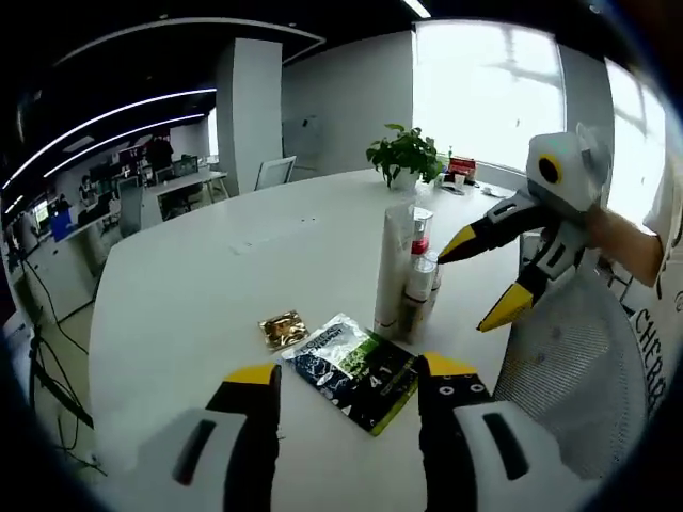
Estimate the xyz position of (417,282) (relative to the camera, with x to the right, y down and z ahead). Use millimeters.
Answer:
(79, 30, 241)

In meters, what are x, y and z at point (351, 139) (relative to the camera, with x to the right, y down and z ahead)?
(0.068, -1.532, 2.705)

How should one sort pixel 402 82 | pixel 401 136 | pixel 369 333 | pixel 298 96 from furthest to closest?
pixel 298 96 > pixel 402 82 > pixel 401 136 > pixel 369 333

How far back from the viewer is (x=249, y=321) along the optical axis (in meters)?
0.320

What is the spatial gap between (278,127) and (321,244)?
2792 mm

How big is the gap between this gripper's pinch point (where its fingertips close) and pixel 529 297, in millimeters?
144

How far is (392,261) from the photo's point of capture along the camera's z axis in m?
0.230

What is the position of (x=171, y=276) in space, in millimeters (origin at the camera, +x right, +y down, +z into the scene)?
(-412, 51, 411)

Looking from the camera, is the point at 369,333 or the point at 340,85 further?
the point at 340,85

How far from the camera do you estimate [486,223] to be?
18.8 cm

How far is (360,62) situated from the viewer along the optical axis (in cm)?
213.2

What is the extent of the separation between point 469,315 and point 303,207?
26.13 inches

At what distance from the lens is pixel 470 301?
1.173ft

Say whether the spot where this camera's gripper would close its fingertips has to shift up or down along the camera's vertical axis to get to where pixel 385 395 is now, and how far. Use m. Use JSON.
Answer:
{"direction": "down", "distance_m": 0.110}

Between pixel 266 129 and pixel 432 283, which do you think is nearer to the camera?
pixel 432 283

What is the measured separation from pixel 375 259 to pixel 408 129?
2357mm

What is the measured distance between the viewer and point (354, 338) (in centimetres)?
29.6

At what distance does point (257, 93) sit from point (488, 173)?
285.7 cm

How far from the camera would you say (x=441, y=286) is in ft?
1.305

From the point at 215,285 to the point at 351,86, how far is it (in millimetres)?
3032

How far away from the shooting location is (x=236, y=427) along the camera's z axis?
0.048m

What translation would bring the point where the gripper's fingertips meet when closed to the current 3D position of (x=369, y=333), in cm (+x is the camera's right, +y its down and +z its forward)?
(3.5, 6.0, 17.9)

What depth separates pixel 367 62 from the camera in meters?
2.081

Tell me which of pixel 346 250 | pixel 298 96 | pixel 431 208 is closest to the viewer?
pixel 346 250

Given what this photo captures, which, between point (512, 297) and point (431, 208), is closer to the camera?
point (512, 297)

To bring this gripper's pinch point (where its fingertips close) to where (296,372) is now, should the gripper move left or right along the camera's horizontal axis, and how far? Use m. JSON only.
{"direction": "left", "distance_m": 0.060}

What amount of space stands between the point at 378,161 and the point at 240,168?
6.813 ft
